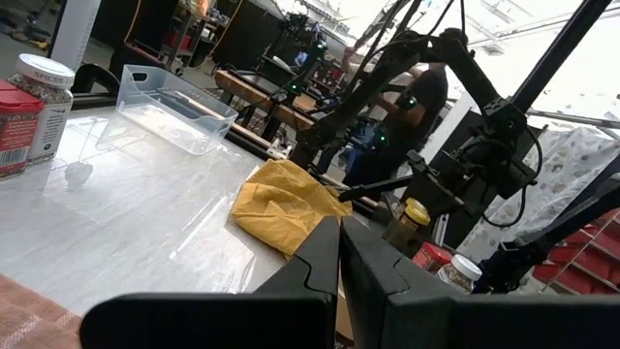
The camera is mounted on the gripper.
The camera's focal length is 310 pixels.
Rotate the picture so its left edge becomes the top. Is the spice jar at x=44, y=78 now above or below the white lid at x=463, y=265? Above
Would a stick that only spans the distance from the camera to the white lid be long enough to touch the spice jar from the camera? Yes
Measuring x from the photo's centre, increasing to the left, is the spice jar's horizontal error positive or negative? Positive
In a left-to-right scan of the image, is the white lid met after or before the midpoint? After
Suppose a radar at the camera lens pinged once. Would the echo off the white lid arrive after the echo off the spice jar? Yes
